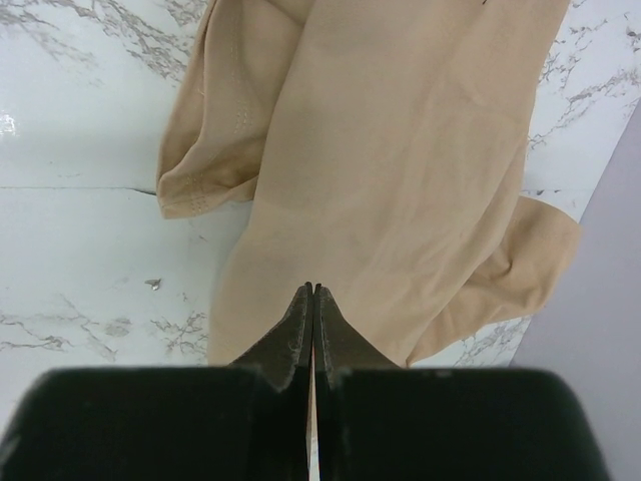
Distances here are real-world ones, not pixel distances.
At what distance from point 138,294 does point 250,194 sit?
3.23 inches

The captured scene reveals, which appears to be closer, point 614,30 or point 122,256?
point 122,256

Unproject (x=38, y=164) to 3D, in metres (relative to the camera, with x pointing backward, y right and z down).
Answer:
(-0.163, -0.118, -0.032)

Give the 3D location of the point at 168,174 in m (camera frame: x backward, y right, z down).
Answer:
(-0.172, -0.066, -0.029)

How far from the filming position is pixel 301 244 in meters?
0.190

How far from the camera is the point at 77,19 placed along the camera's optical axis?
14.8 cm

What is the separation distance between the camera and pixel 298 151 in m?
0.172

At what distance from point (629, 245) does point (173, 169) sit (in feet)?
1.307

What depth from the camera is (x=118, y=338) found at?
0.216 meters

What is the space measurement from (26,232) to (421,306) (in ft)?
0.708

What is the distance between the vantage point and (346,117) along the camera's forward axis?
0.565 ft

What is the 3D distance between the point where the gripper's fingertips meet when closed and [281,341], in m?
0.057

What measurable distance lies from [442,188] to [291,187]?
0.295 ft

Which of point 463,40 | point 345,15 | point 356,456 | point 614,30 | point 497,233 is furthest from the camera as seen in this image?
point 614,30

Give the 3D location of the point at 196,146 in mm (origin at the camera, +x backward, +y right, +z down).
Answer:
(-162, -51, -39)

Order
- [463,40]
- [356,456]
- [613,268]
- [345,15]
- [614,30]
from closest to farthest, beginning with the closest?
[356,456] < [345,15] < [463,40] < [614,30] < [613,268]

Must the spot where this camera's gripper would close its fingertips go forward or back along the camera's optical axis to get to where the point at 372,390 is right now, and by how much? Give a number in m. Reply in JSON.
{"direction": "back", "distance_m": 0.116}

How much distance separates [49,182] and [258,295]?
4.16 inches

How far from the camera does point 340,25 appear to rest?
155 millimetres

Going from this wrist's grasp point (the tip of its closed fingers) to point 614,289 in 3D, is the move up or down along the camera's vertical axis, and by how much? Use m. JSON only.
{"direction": "down", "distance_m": 0.025}

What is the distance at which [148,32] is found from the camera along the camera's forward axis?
0.160 m

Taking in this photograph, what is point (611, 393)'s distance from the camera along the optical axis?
1.230 ft

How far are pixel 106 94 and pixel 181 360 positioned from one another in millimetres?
158

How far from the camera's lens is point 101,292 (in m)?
0.200

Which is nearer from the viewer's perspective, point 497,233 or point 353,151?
point 353,151

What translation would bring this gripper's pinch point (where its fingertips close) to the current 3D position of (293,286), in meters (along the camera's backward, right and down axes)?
(-0.050, -0.011, 0.002)
